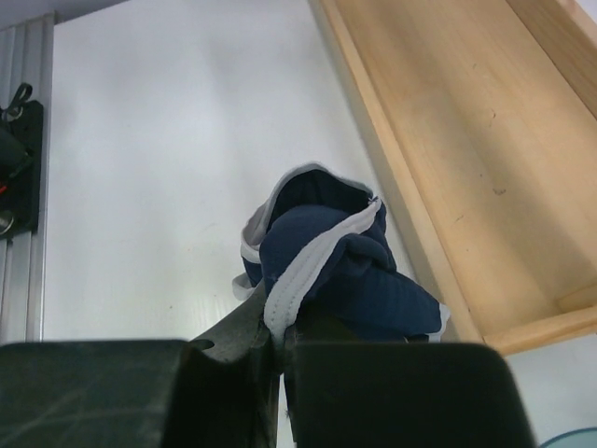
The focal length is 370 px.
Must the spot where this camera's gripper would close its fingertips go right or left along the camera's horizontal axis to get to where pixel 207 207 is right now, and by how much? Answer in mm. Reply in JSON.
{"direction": "left", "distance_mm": 93}

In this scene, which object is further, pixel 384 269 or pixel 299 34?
pixel 299 34

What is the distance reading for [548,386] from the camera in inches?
11.00

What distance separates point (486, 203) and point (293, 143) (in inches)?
8.07

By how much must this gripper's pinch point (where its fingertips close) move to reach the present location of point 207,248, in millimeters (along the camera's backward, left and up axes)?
(-221, 88, -3)

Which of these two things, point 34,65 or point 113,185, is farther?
point 34,65

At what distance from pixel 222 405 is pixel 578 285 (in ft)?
1.16

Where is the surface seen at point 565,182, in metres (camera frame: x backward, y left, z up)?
(-0.339, -0.247, 0.041)

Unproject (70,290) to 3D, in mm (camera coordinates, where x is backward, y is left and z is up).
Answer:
(-376, 237, -66)

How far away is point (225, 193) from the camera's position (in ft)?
1.29

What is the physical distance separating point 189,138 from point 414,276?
0.29m

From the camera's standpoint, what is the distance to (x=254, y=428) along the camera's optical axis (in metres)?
0.06

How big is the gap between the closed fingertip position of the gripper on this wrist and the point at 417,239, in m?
0.18

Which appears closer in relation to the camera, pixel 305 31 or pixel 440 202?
pixel 440 202

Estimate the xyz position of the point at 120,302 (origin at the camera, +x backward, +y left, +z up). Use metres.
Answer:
(-0.361, 0.177, -0.075)

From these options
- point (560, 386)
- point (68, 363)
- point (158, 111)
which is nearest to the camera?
point (68, 363)

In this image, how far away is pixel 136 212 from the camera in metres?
0.40

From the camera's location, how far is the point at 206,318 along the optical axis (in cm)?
34.1

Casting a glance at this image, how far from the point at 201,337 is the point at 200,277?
289 mm

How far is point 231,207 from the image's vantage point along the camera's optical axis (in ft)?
1.26

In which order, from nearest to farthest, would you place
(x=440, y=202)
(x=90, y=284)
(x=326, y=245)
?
(x=326, y=245)
(x=440, y=202)
(x=90, y=284)

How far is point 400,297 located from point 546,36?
41.4cm

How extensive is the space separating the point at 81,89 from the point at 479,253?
1.750 feet

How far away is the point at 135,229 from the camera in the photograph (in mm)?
393

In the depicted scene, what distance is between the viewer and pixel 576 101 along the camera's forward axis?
1.214 feet

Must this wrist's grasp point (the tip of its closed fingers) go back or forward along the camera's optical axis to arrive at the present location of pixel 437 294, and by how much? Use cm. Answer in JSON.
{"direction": "forward", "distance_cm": 13.2}

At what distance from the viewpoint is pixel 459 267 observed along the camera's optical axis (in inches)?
12.72
